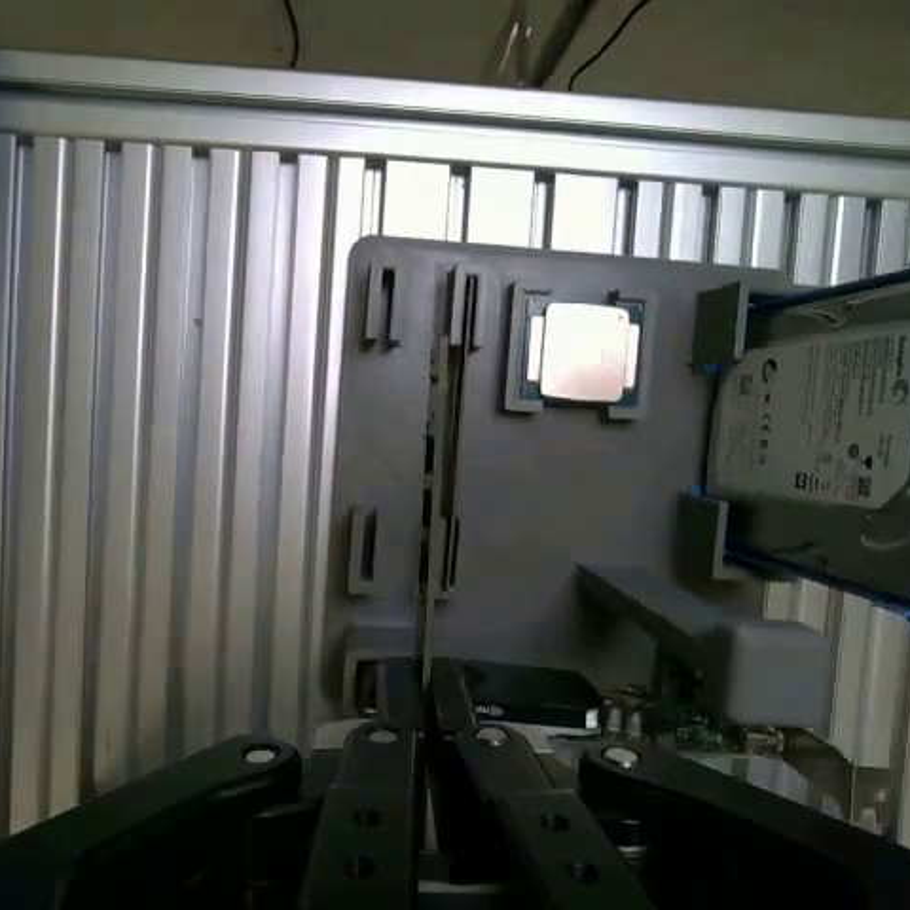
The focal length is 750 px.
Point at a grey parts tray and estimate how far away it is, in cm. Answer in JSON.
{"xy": [554, 488], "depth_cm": 34.6}
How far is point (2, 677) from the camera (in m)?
0.35
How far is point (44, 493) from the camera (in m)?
0.34
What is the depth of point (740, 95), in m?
1.18
